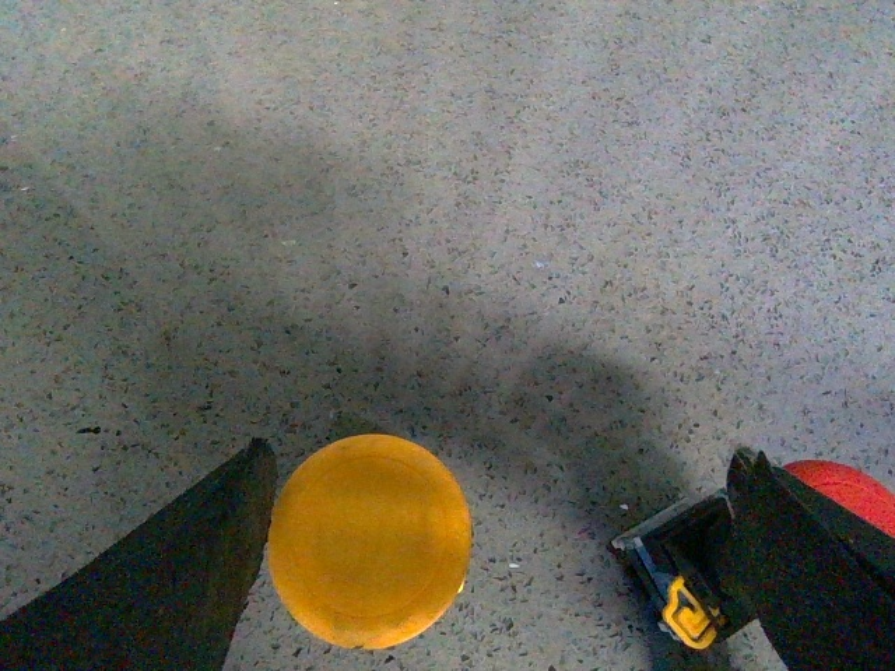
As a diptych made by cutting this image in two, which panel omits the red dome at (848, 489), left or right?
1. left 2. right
1
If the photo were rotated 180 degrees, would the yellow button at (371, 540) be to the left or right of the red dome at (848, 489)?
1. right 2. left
1
